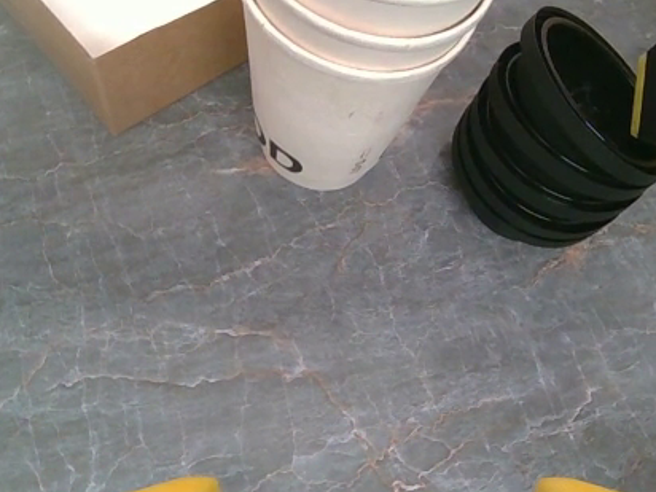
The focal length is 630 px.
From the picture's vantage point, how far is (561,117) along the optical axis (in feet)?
0.79

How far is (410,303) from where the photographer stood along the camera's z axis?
0.30 metres

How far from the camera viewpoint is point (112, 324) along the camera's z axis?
0.895 ft

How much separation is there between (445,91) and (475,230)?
0.270ft

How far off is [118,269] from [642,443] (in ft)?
0.84

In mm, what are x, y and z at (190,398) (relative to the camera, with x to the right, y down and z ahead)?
(-58, 65, 266)

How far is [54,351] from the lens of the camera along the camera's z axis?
0.27 m

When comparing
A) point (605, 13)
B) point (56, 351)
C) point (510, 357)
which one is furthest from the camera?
point (605, 13)

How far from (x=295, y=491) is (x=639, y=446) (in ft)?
0.54

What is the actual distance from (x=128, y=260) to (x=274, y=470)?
112mm

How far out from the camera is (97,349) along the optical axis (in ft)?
0.88

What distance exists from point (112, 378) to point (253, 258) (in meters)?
0.08

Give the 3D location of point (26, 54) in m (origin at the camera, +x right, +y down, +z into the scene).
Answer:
(-0.145, -0.092, 0.314)

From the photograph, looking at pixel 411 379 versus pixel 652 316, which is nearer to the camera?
pixel 411 379

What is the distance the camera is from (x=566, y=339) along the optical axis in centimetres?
30.0

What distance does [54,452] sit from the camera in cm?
25.1

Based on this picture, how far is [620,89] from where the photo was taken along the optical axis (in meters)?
0.29

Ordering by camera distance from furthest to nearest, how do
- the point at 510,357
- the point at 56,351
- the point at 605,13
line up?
the point at 605,13
the point at 510,357
the point at 56,351

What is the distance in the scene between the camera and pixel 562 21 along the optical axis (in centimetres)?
26.6

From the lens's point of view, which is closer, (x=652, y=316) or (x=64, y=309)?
(x=64, y=309)

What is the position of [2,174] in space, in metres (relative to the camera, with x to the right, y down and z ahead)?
(-0.145, -0.032, 0.290)

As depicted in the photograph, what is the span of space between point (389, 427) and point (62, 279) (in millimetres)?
156
